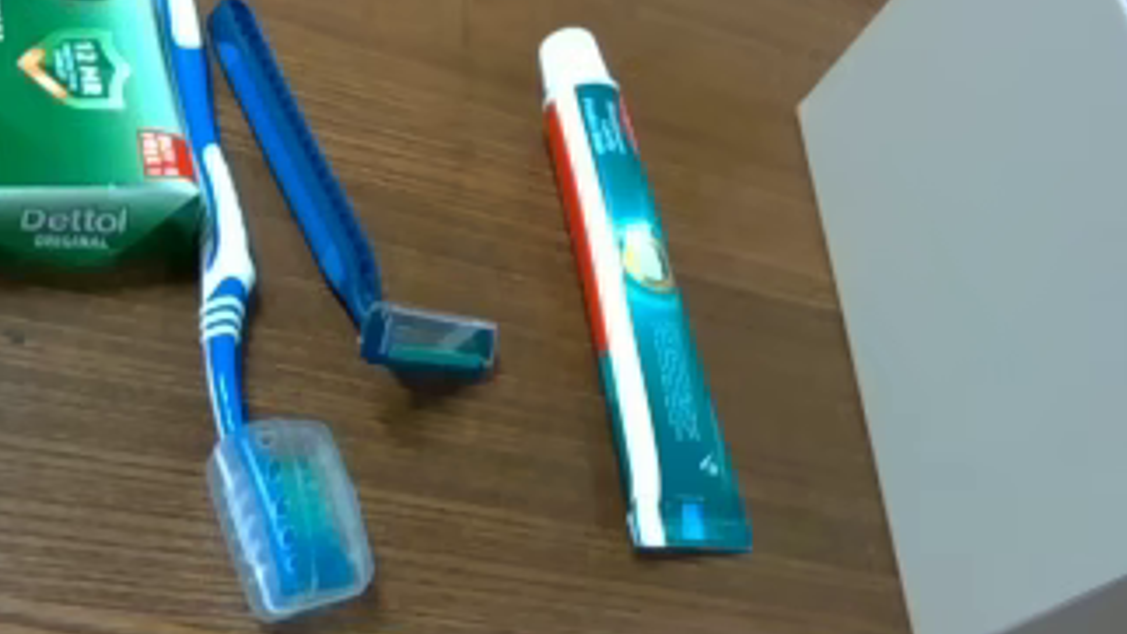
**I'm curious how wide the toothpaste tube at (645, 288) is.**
Roughly 2.3 centimeters.

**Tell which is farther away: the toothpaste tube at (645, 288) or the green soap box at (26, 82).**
The toothpaste tube.

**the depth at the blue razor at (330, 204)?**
Roughly 26.1 centimeters.

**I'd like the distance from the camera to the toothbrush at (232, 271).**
Roughly 23.5 centimeters.

